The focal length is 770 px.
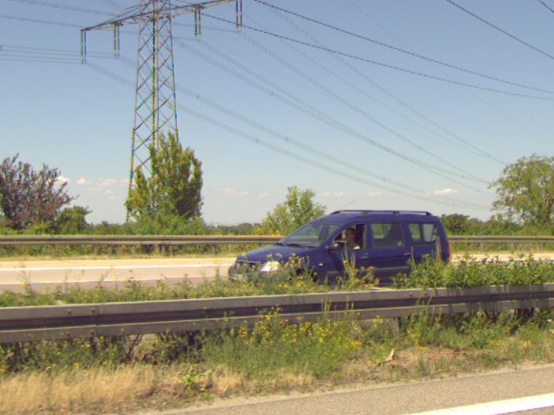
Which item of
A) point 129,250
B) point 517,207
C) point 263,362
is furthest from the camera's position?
point 517,207

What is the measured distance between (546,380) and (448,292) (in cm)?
244

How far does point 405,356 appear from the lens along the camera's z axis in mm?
8009

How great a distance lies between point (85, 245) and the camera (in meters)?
29.1

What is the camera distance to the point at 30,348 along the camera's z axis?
6.72 meters

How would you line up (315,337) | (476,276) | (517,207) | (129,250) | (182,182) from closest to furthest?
(315,337) → (476,276) → (129,250) → (182,182) → (517,207)

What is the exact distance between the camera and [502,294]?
32.1 feet

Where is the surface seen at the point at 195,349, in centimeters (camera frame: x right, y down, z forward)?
(-78, 130, 733)

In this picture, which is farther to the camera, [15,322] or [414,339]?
[414,339]

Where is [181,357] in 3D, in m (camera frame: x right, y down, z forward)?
(-0.90, 1.35, 7.18)

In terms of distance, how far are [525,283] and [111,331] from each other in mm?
5614

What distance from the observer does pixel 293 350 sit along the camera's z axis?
7.47m

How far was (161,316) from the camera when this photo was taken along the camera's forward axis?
7290mm

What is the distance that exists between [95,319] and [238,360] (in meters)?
1.36

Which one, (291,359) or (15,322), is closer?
(15,322)

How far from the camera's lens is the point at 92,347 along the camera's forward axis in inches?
279

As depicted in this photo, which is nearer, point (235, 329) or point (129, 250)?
point (235, 329)

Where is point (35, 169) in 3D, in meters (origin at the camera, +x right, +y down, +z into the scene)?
(-9.97, -1.51, 31.29)

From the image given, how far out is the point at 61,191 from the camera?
31534 mm

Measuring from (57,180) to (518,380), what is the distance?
28.1 metres

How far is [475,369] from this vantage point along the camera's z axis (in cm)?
734

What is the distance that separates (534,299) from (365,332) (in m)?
2.98

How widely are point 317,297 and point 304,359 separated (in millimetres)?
839
